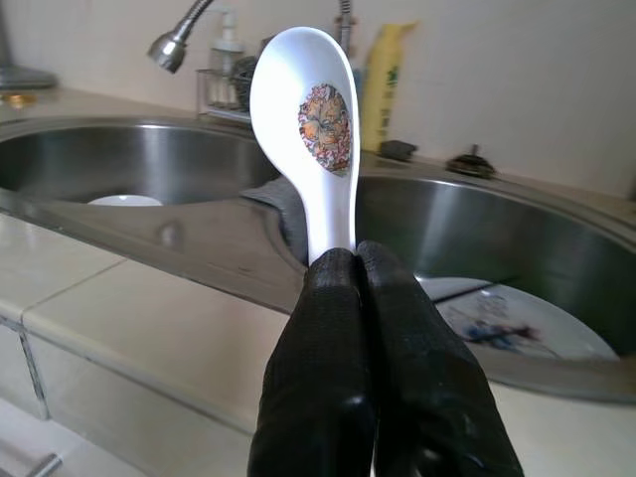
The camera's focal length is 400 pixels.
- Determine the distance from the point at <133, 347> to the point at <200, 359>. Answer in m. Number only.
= 0.034
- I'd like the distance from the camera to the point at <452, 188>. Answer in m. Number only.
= 0.562
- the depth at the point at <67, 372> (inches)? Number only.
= 8.3
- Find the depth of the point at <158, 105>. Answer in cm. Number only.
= 82.9
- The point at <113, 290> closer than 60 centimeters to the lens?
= Yes
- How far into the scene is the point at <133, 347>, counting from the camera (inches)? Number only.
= 7.8
